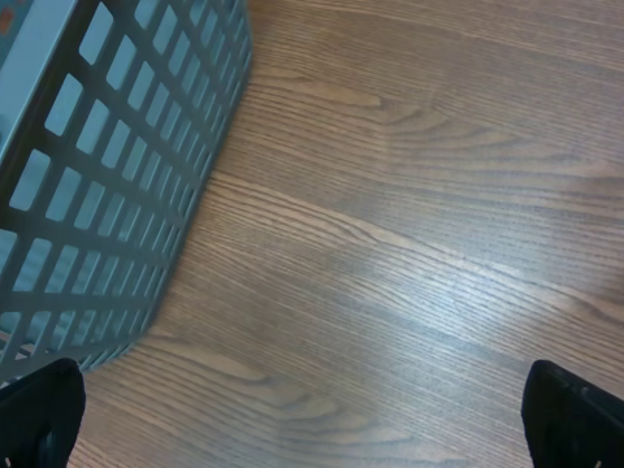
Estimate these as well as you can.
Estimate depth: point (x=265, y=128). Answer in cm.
It's 42.4cm away.
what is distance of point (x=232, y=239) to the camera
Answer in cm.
It's roughly 40.5cm from the lens.
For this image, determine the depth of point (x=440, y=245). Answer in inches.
Roughly 15.2in.
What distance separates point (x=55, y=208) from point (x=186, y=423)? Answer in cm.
Best guess: 25.7cm.
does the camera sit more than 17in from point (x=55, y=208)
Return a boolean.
False
